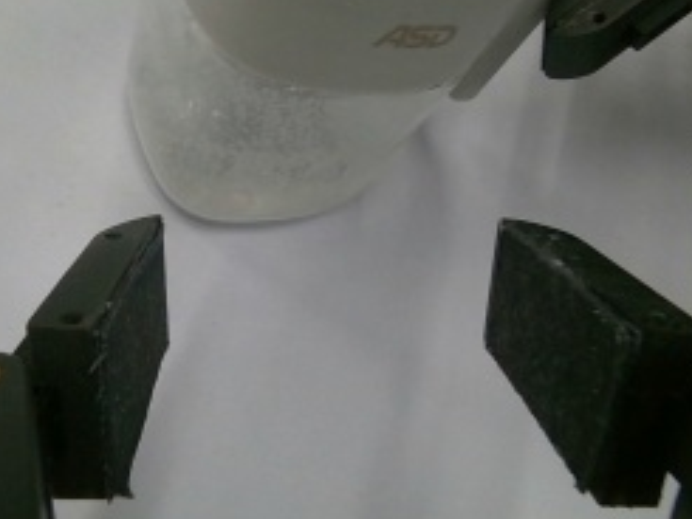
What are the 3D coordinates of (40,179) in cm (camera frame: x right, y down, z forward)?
(-8.6, -2.3, 16.3)

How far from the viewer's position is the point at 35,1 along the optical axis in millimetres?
185

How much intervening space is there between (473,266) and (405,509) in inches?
3.34

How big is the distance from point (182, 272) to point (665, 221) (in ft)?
0.67

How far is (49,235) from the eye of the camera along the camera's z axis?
0.519 feet

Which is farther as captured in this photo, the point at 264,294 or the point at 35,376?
the point at 264,294

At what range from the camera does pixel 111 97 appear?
0.18m

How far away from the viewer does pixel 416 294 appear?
0.664ft

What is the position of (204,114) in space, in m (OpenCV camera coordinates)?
(-0.038, -0.039, 0.161)

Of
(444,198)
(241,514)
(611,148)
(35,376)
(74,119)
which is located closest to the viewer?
(35,376)

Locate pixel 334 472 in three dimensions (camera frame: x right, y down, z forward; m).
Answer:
(-0.004, 0.058, 0.167)

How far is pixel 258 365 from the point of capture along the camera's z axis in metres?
0.17

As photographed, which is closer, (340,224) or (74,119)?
(74,119)

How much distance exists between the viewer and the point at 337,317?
18.7 centimetres

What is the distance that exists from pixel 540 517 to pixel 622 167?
155mm

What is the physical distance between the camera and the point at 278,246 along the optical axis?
0.615 ft

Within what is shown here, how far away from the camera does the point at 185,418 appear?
6.10 inches

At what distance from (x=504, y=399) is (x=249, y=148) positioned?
111 mm

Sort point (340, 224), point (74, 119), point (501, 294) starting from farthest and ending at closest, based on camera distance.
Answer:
point (340, 224), point (74, 119), point (501, 294)

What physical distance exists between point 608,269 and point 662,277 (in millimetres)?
186

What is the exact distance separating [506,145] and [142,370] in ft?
0.65

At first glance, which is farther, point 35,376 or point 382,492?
point 382,492

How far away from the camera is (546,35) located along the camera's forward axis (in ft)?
0.55
